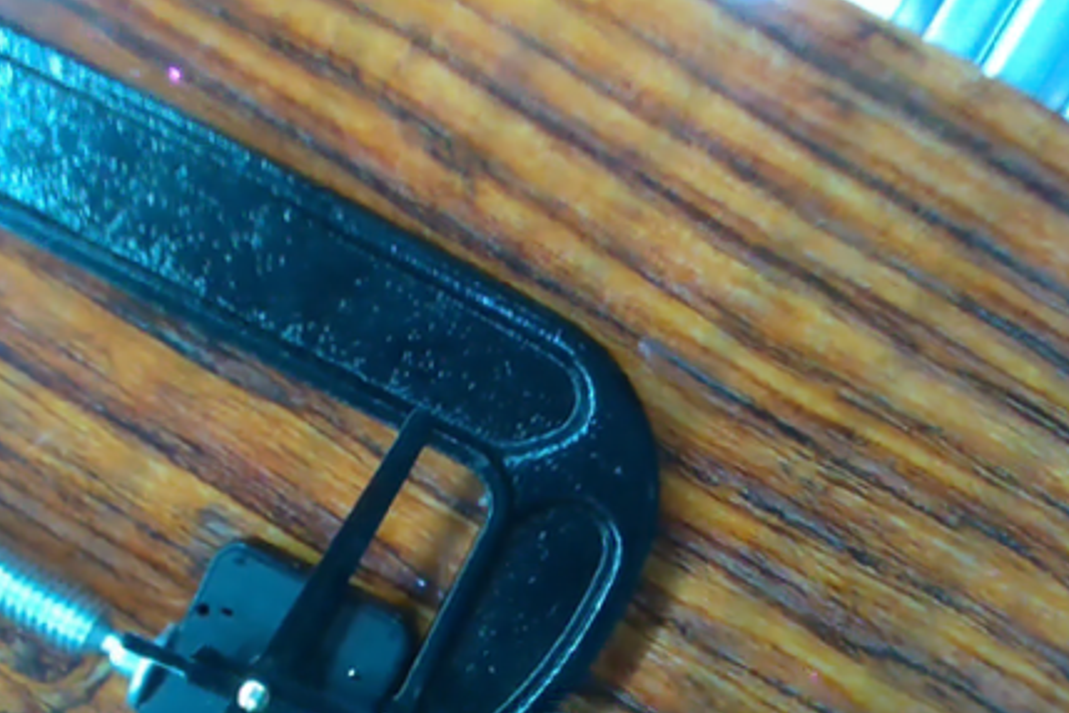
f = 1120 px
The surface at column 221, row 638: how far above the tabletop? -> 24 millimeters
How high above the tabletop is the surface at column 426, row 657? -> 17 millimeters
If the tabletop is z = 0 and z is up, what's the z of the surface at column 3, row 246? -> 0 millimeters
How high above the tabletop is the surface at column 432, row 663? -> 17 millimeters
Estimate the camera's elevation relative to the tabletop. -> 280 millimeters
